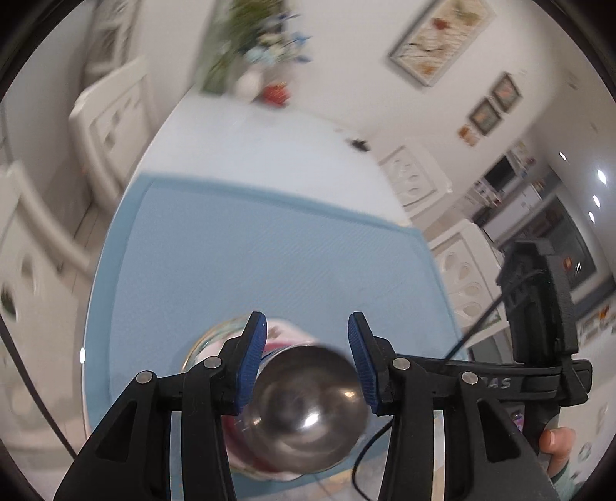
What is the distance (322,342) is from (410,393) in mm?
285

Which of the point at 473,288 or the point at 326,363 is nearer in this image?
the point at 326,363

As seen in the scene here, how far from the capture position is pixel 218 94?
666 mm

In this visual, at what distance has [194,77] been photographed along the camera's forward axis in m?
0.605

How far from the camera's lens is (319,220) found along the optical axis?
1.577 feet

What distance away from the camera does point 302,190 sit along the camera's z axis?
20.75 inches

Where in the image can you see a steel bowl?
(308,408)

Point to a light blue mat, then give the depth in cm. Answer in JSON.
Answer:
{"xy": [250, 251], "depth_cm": 36.4}

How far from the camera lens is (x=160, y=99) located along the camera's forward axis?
53.5 cm

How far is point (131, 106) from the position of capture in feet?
1.235

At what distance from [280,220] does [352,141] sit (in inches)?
26.55

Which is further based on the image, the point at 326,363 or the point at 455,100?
the point at 455,100

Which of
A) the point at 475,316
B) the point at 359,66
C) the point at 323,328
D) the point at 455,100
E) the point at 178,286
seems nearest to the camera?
the point at 178,286

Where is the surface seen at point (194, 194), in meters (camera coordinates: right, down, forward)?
(-0.192, -0.110, 0.370)

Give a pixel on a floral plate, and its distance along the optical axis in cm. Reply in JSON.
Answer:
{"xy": [278, 333], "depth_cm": 28.0}

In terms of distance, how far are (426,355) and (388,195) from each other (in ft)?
1.730

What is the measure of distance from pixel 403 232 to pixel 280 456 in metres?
0.614

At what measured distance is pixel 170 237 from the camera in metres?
0.310

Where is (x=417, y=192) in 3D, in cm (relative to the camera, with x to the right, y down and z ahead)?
(43.1, -24.8, 81.6)

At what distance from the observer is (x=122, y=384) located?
0.178 meters
